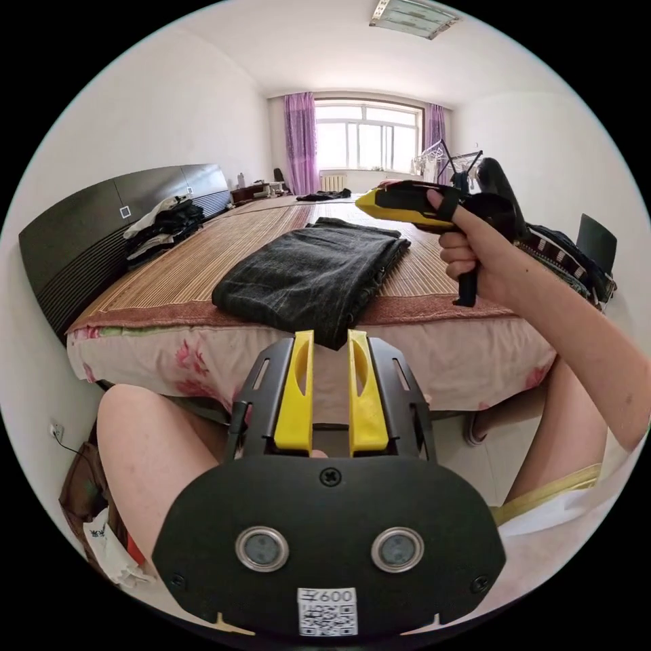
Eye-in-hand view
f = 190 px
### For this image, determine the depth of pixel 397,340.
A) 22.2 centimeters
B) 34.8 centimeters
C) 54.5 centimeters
B

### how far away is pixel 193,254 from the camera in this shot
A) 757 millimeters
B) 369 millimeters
A

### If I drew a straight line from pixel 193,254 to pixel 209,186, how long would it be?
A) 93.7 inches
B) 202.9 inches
A

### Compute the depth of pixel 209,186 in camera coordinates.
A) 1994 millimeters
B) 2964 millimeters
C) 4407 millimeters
A

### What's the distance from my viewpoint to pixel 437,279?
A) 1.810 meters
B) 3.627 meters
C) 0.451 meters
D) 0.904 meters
C

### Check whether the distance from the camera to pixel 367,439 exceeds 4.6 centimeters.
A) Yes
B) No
A

